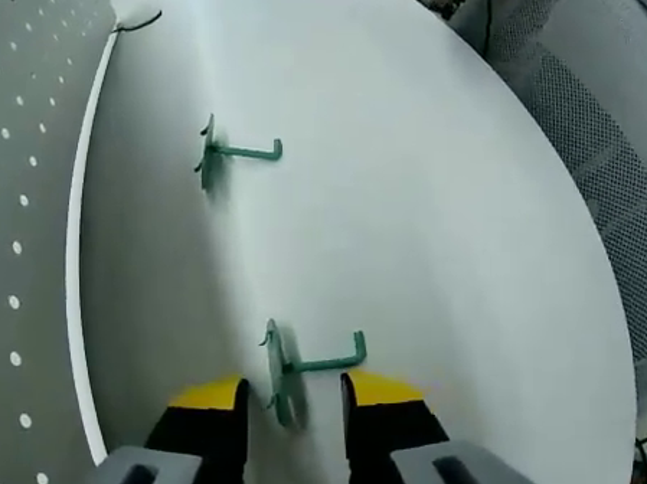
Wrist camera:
Along the camera's viewing axis, the spot at (518, 431) is 12 cm out.
From where the picture was taken, the spot at (286, 208) is about 15 cm away.
From where the picture was taken, the spot at (484, 94) is about 21 cm away.
Seen from the camera, the spot at (81, 409) lies at a depth of 10 cm.
A string stretched from the spot at (518, 431) to the spot at (286, 208) would measure 18 cm.
